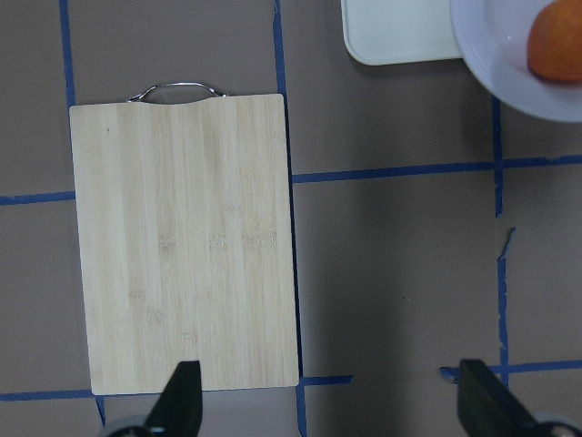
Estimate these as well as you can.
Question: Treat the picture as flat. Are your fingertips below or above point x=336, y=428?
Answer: The fingertips appear above point x=336, y=428 in the picture.

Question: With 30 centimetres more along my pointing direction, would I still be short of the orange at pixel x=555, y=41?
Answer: Nope.

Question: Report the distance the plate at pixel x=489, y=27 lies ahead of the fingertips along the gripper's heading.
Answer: 0.269 metres.

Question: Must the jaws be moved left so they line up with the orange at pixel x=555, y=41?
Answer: Nope.

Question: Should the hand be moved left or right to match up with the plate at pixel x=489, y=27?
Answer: The answer is right.

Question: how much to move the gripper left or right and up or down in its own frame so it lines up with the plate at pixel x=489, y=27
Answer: The alignment correction needed for the plate at pixel x=489, y=27 in the end effector's frame is 0.173 metres to the right and 0.213 metres up.

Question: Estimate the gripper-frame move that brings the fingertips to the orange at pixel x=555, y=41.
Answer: You'd move 0.207 metres to the right, 0.185 metres up and 0.219 metres forward.

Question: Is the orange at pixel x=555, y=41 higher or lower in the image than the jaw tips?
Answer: In the image, the orange at pixel x=555, y=41 appears higher than the jaw tips.

